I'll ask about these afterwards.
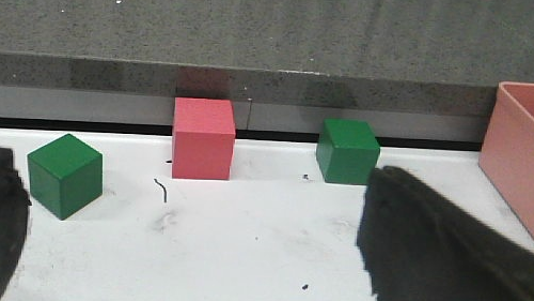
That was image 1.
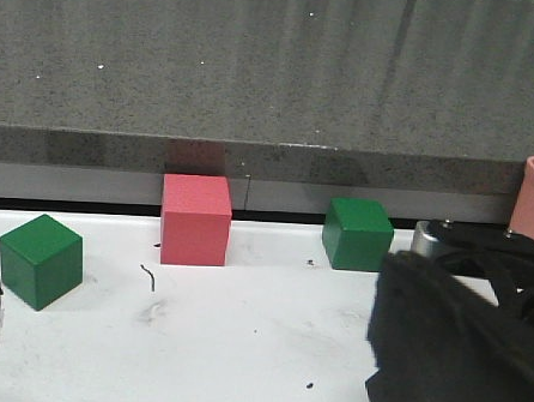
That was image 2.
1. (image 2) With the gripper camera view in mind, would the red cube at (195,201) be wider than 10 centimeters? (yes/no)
no
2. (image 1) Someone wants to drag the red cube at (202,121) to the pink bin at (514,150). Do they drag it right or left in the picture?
right
